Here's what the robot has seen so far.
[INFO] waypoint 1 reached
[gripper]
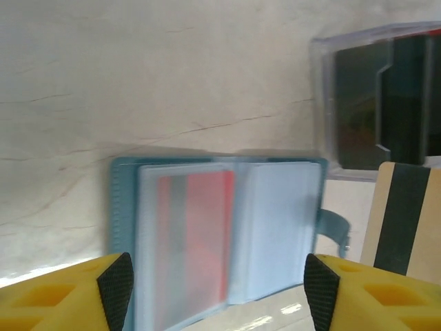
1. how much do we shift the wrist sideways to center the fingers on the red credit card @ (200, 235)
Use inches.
Left 0.4in.
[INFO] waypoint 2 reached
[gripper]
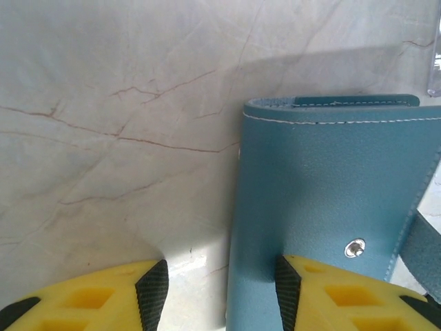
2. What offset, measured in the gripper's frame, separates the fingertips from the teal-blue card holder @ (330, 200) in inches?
Right 1.4in, up 0.9in, forward 0.2in.
